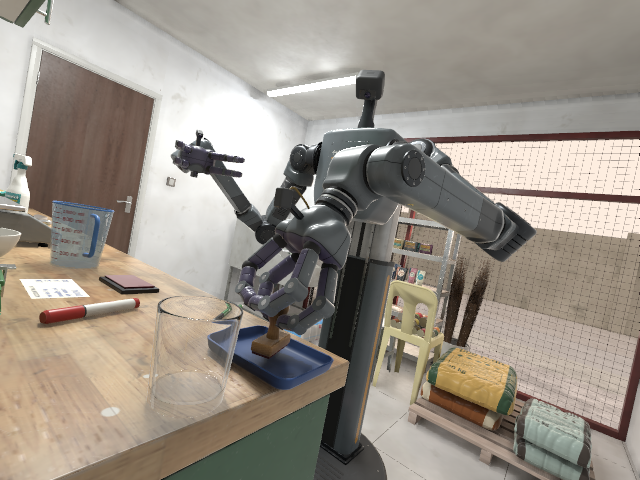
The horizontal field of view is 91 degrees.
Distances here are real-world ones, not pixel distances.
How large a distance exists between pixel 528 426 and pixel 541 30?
2359 mm

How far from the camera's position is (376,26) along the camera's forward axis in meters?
2.24

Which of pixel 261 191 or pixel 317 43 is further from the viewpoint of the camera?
pixel 261 191

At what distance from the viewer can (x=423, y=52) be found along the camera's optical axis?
2435 mm

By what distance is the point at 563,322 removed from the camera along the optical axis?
7.78m

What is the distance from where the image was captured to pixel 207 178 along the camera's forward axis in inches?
134.42

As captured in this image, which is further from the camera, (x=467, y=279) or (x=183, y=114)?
(x=467, y=279)

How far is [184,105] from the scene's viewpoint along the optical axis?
10.149ft

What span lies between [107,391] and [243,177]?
3662 millimetres

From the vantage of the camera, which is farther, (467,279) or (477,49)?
(467,279)

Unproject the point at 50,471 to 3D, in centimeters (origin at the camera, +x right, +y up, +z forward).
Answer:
(-17.6, -15.1, 20.6)

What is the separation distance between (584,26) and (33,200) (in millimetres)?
3881

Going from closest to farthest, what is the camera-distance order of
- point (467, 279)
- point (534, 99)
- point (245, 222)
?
1. point (245, 222)
2. point (534, 99)
3. point (467, 279)

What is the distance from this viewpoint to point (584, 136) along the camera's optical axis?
2.59 meters

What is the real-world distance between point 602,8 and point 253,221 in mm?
2246

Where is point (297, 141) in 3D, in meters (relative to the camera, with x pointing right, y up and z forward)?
(-0.313, 1.370, 4.378)

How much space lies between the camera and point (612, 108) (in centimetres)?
250.6

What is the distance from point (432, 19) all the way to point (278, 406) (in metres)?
2.50

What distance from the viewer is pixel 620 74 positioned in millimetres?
2257

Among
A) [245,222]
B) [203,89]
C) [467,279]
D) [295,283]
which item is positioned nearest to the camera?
[295,283]

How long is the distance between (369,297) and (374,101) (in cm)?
70.3

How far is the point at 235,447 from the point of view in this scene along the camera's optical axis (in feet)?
1.05

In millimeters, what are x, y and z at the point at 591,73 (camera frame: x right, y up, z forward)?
(1990, 1220, 2306)
